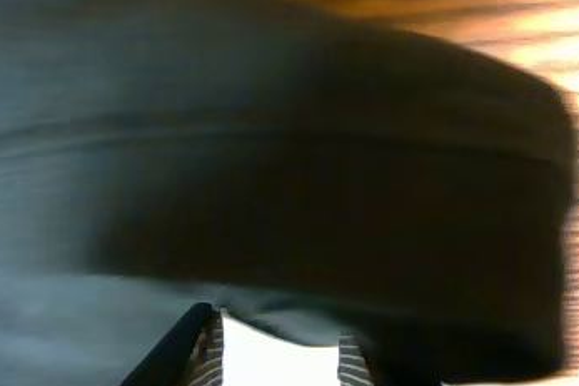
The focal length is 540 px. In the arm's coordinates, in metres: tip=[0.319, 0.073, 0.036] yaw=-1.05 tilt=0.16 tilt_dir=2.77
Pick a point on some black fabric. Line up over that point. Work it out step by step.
Black fabric: pixel (85, 142)
Going straight down, the gripper lands at: (292, 242)
Error right in the picture ≈ -0.047 m
Error up in the picture ≈ 0.016 m
Picture right, in the arm's axes = (cos(yaw), sin(yaw)) = (cos(-1.05), sin(-1.05)) = (0.498, -0.867)
Picture up, in the arm's axes = (-sin(yaw), cos(yaw)) = (0.867, 0.498)
Move = error right × picture right + error up × picture up = -0.047 × (0.498, -0.867) + 0.016 × (0.867, 0.498) = (-0.010, 0.049) m
New position = tip + move = (0.319, 0.073) + (-0.010, 0.049) = (0.309, 0.122) m
Distance to move = √((-0.010)² + 0.049²) = 0.050 m
Lined up before moving (within 0.02 m)? 0.050 ≥ 0.02, so no
